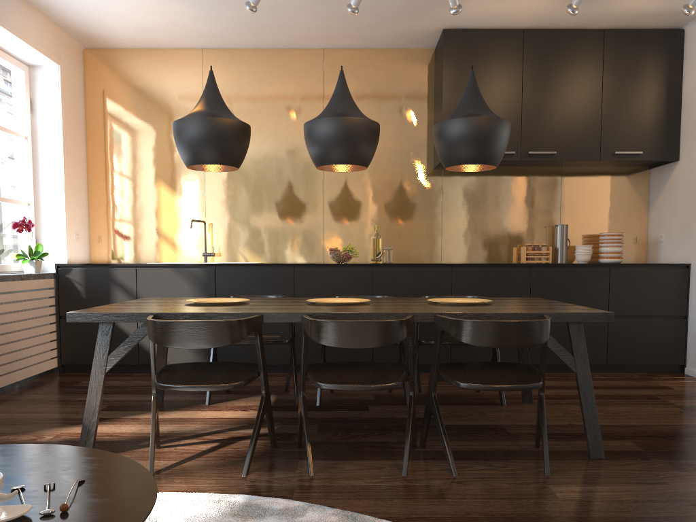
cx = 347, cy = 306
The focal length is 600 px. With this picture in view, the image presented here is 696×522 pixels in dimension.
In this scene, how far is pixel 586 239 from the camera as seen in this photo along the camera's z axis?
5.47 metres

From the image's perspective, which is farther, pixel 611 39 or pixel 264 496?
pixel 611 39

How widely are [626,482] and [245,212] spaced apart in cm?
395

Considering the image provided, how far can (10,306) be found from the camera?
4176 millimetres

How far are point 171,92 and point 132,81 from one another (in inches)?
14.3

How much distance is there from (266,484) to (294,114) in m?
3.82

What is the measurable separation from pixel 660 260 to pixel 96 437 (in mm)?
4703

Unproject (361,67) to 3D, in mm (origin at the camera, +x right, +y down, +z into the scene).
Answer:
(118, -2122, 5347)

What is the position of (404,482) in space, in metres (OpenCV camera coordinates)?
(0.23, 0.73, 2.49)

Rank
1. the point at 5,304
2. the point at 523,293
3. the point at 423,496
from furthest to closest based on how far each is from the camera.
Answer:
1. the point at 523,293
2. the point at 5,304
3. the point at 423,496

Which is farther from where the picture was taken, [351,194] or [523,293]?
[351,194]

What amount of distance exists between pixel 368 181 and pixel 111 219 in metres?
2.35

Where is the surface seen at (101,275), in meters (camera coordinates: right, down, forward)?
(-1.96, -0.24, 4.79)

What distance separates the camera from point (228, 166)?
3.40 m

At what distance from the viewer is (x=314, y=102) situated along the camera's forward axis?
212 inches

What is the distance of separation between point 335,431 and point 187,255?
2891 millimetres

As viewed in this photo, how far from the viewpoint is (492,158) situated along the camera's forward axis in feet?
10.2

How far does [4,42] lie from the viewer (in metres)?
4.36

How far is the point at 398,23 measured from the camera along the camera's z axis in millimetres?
4772

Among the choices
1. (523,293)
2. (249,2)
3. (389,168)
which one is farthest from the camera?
(389,168)

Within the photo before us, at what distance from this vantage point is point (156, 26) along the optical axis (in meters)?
4.83

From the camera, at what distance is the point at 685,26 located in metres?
4.82

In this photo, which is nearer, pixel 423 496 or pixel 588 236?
pixel 423 496
